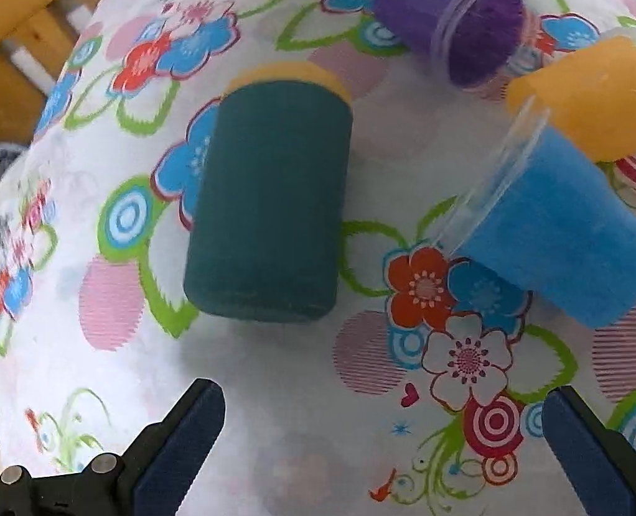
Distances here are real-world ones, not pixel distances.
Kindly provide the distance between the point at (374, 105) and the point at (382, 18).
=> 0.062 metres
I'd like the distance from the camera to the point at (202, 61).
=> 0.255 metres
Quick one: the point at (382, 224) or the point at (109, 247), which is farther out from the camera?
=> the point at (109, 247)
